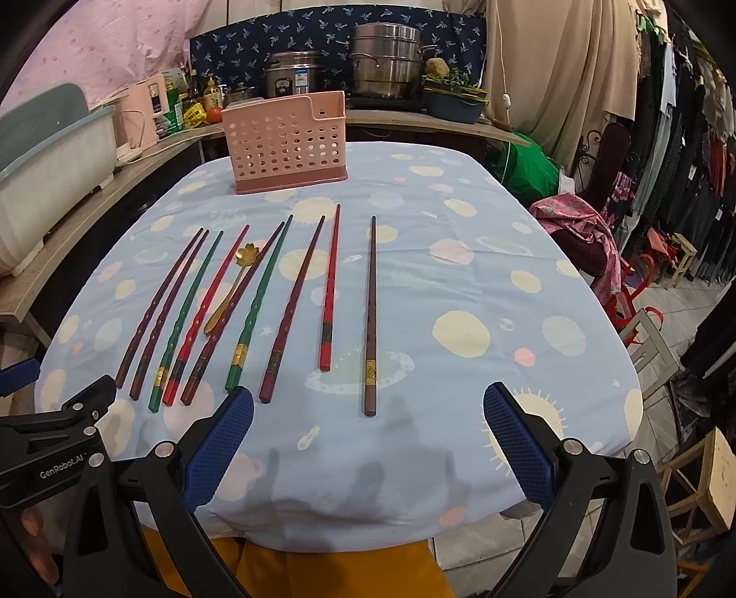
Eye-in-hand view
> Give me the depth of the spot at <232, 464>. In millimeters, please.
145 millimeters
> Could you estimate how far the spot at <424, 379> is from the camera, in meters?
0.194 meters
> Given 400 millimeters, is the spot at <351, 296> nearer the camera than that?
Yes
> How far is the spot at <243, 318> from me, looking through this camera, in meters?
0.229 meters
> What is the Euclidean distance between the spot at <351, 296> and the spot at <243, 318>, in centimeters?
9.7 centimeters
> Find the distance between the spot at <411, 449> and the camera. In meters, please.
0.160 meters
